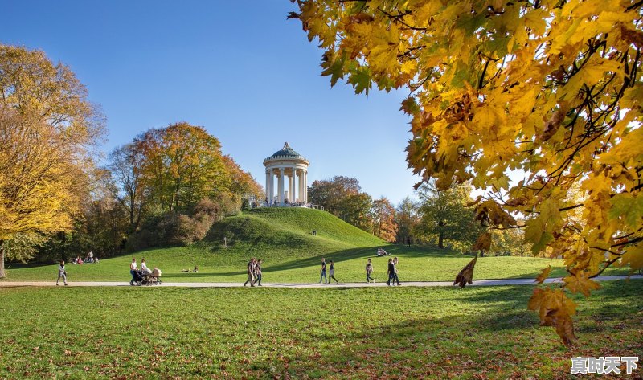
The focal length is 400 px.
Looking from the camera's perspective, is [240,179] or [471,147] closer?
[471,147]

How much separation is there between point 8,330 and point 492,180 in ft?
37.5

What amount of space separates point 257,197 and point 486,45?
66.6m

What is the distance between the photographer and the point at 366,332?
877 centimetres

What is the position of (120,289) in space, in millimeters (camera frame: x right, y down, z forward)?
(-8542, 4228, 16766)

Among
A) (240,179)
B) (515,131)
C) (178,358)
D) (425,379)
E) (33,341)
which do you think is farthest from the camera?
(240,179)

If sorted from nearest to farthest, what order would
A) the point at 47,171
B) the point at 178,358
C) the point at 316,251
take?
the point at 178,358
the point at 47,171
the point at 316,251

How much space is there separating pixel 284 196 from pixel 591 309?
177 feet

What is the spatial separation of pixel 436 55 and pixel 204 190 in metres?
47.6

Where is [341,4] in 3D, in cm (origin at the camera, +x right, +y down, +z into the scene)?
(14, -131, 279)

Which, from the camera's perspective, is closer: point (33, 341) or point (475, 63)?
point (475, 63)

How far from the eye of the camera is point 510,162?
195 centimetres

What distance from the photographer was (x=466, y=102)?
168cm

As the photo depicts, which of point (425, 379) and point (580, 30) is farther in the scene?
point (425, 379)

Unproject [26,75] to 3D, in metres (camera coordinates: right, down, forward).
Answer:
(-16.78, -6.48, 22.45)

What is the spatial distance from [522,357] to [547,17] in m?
6.37

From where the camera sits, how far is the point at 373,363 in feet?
21.3

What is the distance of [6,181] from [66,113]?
9.92 meters

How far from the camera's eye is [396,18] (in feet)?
6.77

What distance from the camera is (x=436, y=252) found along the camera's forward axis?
3469 centimetres

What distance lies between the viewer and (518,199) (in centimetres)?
202

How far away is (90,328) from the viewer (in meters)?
9.34

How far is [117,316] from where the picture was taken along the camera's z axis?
10.9m
